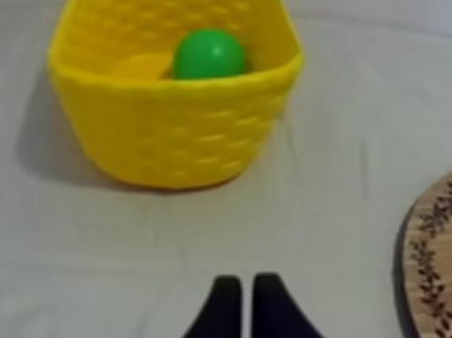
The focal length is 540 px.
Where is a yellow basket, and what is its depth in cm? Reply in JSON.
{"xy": [176, 129], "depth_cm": 38.6}
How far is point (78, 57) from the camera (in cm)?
45.7
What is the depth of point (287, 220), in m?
0.440
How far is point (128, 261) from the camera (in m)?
0.398
